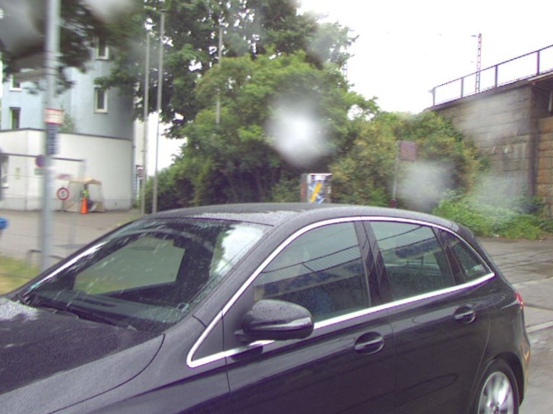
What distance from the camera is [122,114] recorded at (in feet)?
116

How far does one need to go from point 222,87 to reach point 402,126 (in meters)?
6.91

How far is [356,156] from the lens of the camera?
19316 millimetres

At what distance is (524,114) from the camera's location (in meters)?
28.6

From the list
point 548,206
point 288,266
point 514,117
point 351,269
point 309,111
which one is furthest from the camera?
point 514,117

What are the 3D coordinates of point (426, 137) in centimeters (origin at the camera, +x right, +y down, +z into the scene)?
(462, -210, 2125)

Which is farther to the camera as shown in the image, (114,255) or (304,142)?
(304,142)

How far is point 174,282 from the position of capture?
4.11 metres

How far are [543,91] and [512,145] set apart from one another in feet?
8.40

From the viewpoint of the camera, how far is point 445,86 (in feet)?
123

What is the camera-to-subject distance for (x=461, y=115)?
33858 mm

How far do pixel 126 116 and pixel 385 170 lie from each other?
797 inches

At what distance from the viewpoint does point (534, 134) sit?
91.9ft

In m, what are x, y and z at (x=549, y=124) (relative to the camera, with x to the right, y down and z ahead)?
(10.71, -3.14, 27.40)

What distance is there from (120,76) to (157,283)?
97.9 feet

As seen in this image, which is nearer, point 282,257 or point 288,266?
point 282,257

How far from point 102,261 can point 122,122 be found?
33.0m

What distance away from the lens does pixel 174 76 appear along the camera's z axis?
28520mm

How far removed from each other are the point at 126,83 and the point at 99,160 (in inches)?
213

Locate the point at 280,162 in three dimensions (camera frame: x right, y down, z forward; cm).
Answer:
(6, -130, 2001)

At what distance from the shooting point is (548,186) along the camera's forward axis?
90.1ft

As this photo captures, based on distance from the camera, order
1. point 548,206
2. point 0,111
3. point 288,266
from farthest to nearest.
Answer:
point 0,111 > point 548,206 > point 288,266

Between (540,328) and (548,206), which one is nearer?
(540,328)
